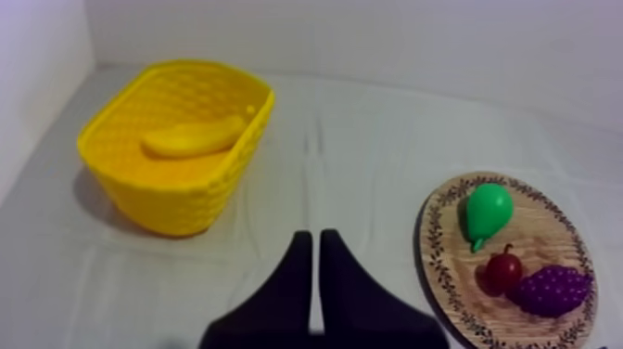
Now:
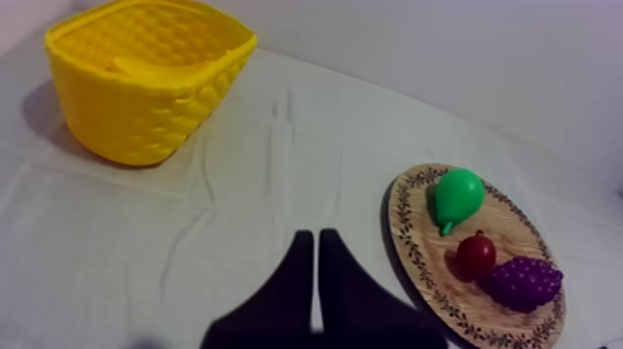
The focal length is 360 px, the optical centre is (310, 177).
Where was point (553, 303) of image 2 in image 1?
[583, 304]
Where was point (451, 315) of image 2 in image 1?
[476, 333]
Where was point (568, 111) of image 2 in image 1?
[604, 81]
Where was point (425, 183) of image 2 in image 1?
[456, 198]
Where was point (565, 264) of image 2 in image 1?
[601, 256]
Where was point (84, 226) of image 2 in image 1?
[153, 298]
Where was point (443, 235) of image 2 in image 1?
[474, 251]
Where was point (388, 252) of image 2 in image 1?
[420, 279]
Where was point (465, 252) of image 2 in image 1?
[493, 270]
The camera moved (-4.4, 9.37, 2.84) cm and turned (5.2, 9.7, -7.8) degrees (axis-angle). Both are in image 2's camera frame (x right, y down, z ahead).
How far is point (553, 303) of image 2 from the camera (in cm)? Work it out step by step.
In image 1: (583, 304)
Lens distortion: too large to triangulate
Depth ~ 40.7 cm
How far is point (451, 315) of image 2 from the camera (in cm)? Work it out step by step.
In image 1: (476, 333)
Lens distortion: too large to triangulate
Depth ~ 34.1 cm
